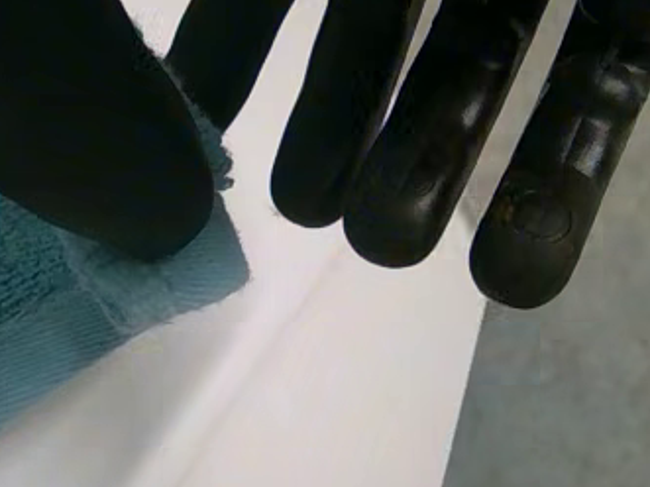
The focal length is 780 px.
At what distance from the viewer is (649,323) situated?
628 millimetres

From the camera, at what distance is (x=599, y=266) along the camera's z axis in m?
0.622

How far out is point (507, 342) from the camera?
2.184ft

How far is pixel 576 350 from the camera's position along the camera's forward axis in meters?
0.654

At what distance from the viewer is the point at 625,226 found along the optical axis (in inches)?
23.81

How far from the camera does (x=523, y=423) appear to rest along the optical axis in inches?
27.30
